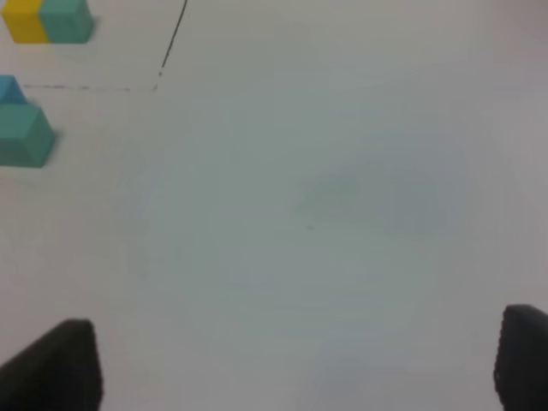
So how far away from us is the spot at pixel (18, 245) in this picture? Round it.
Around 42 cm
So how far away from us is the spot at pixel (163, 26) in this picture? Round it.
Around 61 cm
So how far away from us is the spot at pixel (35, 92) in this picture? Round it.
Around 54 cm
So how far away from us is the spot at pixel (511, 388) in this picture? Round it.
Around 11 cm
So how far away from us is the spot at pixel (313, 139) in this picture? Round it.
Around 49 cm
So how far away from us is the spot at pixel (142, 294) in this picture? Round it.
Around 39 cm
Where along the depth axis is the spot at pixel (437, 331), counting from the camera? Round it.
Around 37 cm
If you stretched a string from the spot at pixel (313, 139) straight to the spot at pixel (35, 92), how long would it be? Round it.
Around 29 cm
